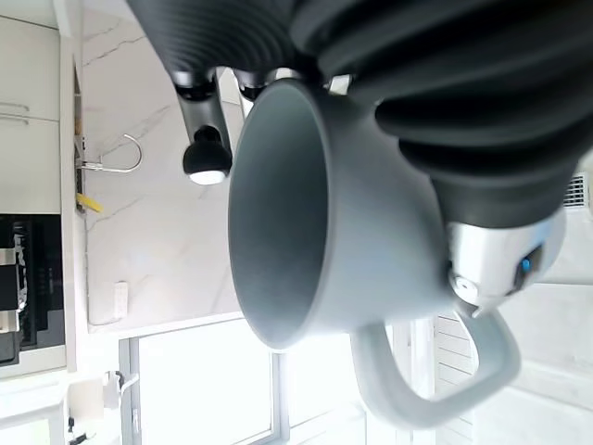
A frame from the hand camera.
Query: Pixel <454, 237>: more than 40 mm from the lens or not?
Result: yes
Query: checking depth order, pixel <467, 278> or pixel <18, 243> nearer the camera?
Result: Pixel <467, 278> is the nearer one.
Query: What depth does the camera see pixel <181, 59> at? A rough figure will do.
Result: Around 78 mm.
